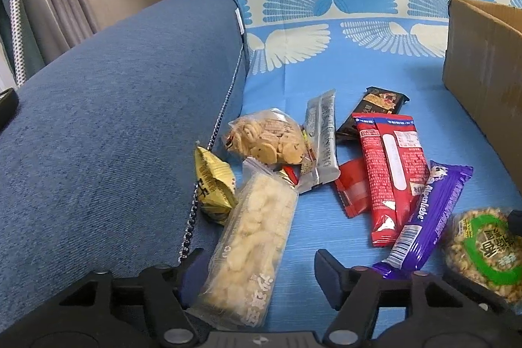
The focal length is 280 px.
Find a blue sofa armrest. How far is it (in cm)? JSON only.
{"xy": [86, 181], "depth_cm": 11.0}
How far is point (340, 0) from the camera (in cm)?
45.4
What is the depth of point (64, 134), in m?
0.11
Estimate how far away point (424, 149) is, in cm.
24.8
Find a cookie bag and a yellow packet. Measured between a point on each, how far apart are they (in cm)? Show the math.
Cookie bag: at (269, 136), depth: about 25.2 cm
Yellow packet: at (216, 181), depth: about 14.9 cm
Gap across the image: about 5.2 cm
Depth gap = 25.2 - 14.9 = 10.3 cm
Total distance = sqrt(gap across the image^2 + depth gap^2) = sqrt(5.2^2 + 10.3^2) = 11.5 cm
